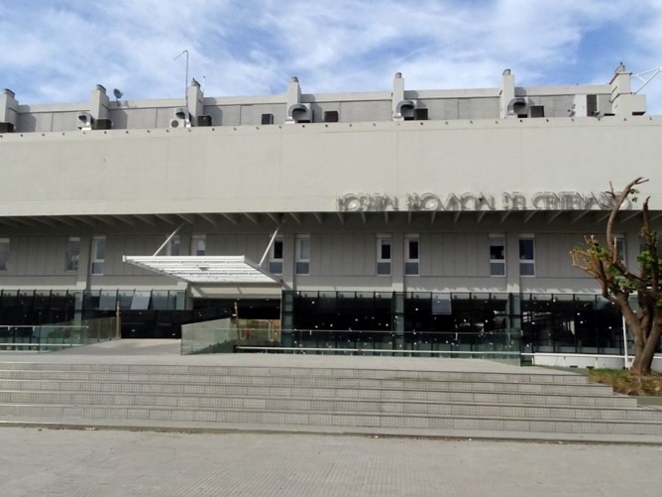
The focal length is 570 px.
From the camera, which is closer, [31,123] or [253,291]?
[253,291]

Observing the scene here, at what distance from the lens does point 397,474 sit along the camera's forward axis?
25.1 ft

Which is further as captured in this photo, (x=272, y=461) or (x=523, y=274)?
(x=523, y=274)

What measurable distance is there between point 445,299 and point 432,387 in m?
12.3

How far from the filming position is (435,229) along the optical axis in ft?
80.7

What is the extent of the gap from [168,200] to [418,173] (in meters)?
10.6

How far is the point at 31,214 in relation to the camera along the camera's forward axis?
2503 centimetres

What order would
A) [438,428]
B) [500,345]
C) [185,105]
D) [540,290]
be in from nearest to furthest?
[438,428] → [500,345] → [540,290] → [185,105]

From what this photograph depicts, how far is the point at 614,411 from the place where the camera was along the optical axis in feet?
35.9

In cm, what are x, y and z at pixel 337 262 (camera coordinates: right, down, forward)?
(28, 61, 2494)

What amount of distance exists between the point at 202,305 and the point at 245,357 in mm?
10512

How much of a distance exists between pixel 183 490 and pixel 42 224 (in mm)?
23492

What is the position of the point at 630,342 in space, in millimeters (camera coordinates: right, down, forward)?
(12092, 3797, 22713)

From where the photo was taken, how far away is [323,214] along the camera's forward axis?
967 inches

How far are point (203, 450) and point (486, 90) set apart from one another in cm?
2490

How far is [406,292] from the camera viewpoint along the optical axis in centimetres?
2429

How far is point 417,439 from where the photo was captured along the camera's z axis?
9.97m

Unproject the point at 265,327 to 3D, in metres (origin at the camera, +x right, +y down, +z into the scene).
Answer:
(-2.31, 2.78, 20.00)

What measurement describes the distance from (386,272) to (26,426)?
53.7ft

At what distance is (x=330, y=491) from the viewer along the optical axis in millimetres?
6864

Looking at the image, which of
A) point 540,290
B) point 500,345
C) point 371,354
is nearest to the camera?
point 500,345

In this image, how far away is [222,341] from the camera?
1844 cm
